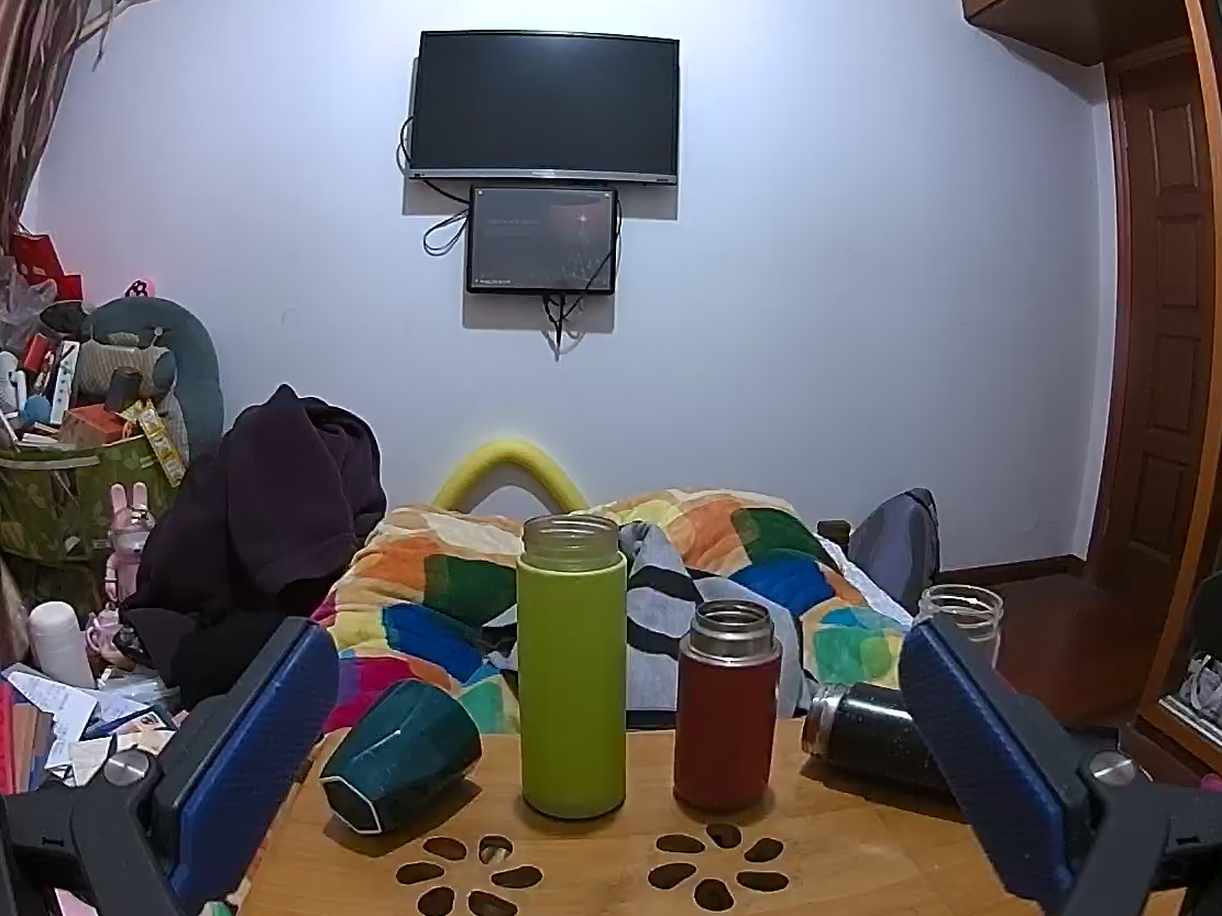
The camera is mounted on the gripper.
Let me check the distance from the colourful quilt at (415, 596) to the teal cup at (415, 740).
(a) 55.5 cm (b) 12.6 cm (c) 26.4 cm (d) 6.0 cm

(a) 55.5 cm

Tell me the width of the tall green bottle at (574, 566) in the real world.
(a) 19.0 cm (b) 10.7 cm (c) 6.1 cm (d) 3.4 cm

(c) 6.1 cm

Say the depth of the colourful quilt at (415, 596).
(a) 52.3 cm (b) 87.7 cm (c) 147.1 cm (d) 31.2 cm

(b) 87.7 cm

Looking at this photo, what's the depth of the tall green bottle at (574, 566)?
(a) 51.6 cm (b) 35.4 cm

(b) 35.4 cm

